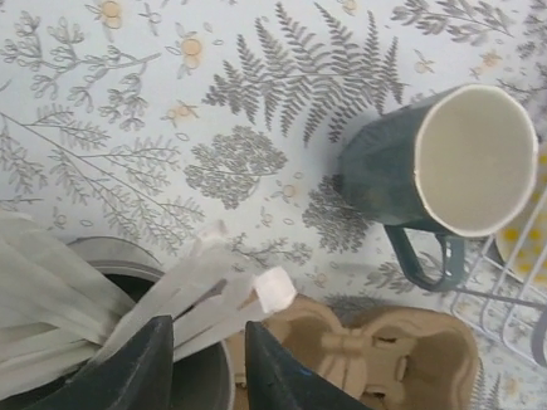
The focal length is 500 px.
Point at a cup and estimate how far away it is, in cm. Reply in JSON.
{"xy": [445, 166], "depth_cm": 28.6}
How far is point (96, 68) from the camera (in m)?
0.328
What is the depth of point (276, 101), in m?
0.358
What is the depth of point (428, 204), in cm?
28.5
